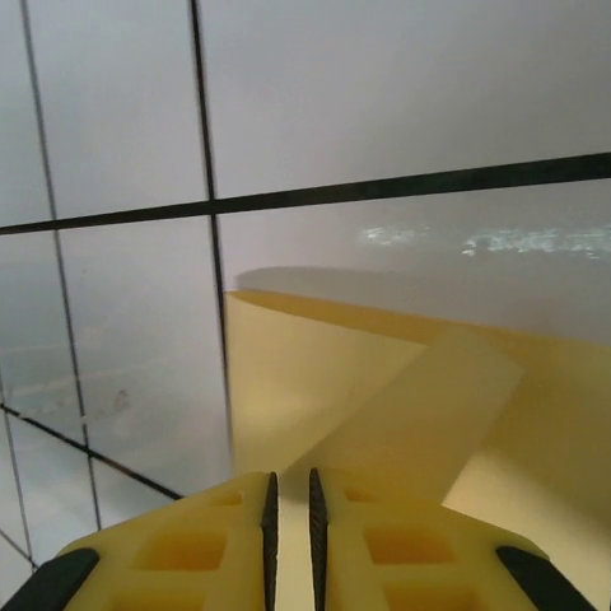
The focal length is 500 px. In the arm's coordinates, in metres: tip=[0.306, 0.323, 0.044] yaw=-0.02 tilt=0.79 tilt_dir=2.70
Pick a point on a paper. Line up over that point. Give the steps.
Paper: pixel (386, 396)
Where the gripper would land: (382, 443)
Offset right in the picture ≈ 0.002 m
Offset up in the picture ≈ 0.011 m
Picture right, in the arm's axes = (cos(yaw), sin(yaw)) = (cos(-0.02), sin(-0.02)) = (1.000, -0.020)
Picture up, in the arm's axes = (-sin(yaw), cos(yaw)) = (0.020, 1.000)
Move = offset right × picture right + offset up × picture up = 0.002 × (1.000, -0.020) + 0.011 × (0.020, 1.000) = (0.002, 0.011) m
Goal = tip + move = (0.306, 0.323) + (0.002, 0.011) = (0.308, 0.334) m
Distance to move = √(0.002² + 0.011²) = 0.011 m
Lined up to begin with (within 0.02 m)? 0.011 < 0.02, so yes
